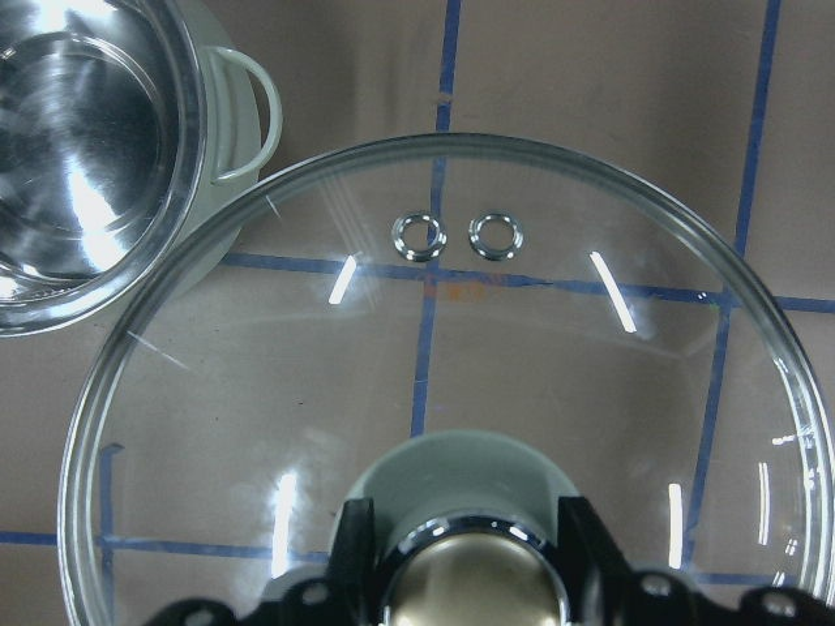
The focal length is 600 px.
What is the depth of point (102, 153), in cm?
40.1
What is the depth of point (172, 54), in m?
0.32
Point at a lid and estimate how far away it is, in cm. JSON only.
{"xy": [360, 325], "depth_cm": 46.7}
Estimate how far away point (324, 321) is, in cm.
46.6
